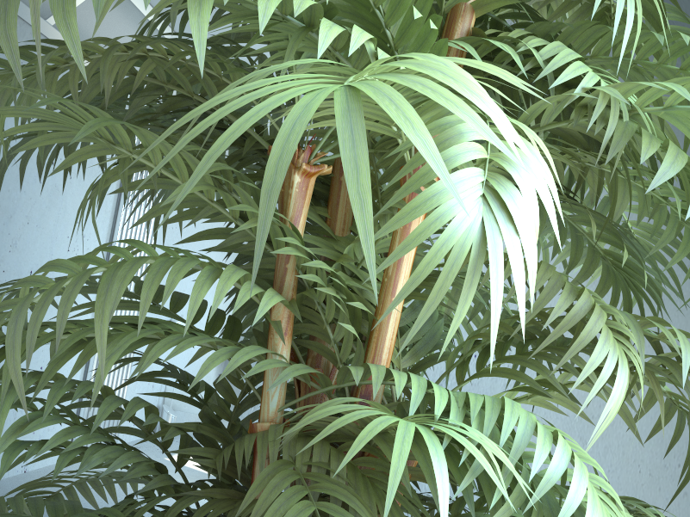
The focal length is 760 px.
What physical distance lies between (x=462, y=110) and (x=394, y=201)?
6.6 inches

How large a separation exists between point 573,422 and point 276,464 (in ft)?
4.14

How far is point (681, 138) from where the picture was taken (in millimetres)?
1763

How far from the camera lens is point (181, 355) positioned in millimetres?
1891

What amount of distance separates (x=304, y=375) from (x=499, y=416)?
0.18 m

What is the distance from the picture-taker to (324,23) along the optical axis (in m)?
0.53

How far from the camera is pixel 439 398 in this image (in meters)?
0.59

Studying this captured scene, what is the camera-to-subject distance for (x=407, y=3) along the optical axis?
2.02ft

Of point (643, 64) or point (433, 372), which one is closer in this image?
point (643, 64)

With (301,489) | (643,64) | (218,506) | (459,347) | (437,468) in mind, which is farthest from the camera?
(643,64)

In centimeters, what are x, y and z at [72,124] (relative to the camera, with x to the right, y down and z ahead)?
(-24, -12, 67)

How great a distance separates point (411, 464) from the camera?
0.74m

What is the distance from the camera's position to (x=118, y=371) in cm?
191

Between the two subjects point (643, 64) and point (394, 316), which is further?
point (643, 64)

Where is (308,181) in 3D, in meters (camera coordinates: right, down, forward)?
(-0.03, -0.07, 0.72)

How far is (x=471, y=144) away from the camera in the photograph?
0.45m

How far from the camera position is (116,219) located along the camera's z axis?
1956 millimetres

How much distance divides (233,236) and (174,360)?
122 cm

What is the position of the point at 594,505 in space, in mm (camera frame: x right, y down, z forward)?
(171, 170, 519)

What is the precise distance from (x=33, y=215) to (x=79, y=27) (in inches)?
20.1

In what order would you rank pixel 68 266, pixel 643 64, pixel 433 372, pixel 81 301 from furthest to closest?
pixel 81 301, pixel 433 372, pixel 643 64, pixel 68 266

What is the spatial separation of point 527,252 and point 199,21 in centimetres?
24

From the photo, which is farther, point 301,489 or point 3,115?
point 3,115
